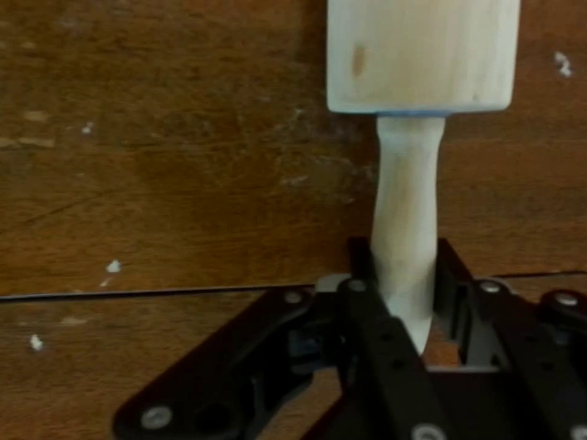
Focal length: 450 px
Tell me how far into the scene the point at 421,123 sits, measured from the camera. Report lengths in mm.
The camera is 140 mm from the point at 421,123.

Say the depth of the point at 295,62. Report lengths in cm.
Around 16.4 cm.

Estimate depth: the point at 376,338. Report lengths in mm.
Approximately 96 mm.

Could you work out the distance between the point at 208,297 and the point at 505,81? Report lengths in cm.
roughly 12.7 cm

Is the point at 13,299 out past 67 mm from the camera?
yep

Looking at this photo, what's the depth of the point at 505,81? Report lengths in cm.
Somewhere near 12.9 cm.

